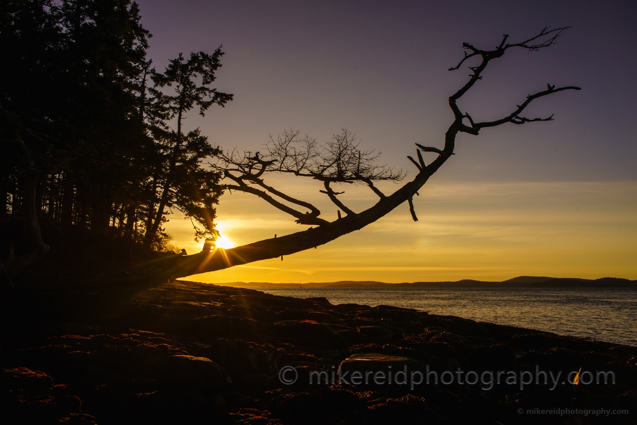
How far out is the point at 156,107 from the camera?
2562cm

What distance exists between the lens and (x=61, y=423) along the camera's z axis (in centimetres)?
395

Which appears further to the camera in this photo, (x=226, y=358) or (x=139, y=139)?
(x=139, y=139)

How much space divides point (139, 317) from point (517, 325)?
74.4 ft

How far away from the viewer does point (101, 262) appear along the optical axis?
55.6 ft

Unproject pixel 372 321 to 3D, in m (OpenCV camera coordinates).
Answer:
(2.10, 4.22, 14.48)

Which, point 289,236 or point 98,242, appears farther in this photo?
point 98,242

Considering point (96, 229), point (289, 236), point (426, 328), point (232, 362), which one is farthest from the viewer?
point (96, 229)

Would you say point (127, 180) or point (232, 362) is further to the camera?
point (127, 180)

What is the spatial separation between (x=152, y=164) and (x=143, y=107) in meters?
8.43

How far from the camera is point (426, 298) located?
68.0 meters

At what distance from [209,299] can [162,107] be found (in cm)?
1610

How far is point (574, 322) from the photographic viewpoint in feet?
82.4

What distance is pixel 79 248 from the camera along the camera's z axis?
17484 millimetres

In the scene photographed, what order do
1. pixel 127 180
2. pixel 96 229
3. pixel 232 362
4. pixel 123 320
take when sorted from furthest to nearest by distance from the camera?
pixel 96 229, pixel 127 180, pixel 123 320, pixel 232 362

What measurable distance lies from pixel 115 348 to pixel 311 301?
1608cm

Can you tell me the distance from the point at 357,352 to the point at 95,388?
5540 mm

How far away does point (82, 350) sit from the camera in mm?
6211

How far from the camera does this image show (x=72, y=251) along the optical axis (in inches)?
666

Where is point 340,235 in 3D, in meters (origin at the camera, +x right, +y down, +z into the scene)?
(0.46, 0.48, 7.82)

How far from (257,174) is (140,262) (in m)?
3.67

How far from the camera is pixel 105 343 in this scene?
685 centimetres

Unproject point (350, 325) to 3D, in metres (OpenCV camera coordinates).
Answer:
(1.14, 4.08, 13.49)
